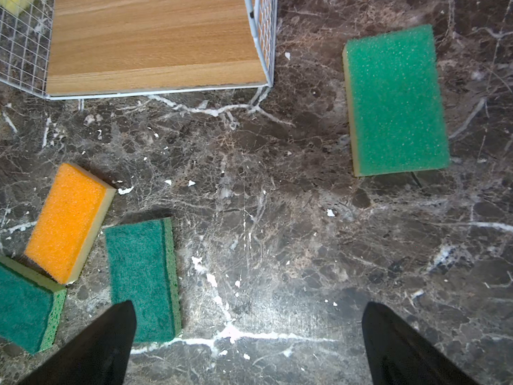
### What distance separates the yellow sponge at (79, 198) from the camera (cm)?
The camera is 27.6 centimetres from the yellow sponge at (79, 198).

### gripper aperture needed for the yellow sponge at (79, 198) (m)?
About 0.073 metres, judging by the image.

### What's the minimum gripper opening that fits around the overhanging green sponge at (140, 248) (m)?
Looks like 0.073 metres.

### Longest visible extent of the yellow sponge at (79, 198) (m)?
0.120 metres, roughly.

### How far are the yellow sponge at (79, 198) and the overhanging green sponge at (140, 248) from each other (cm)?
It's about 9.8 centimetres.

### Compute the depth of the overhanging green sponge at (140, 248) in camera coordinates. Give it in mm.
About 252 millimetres from the camera.

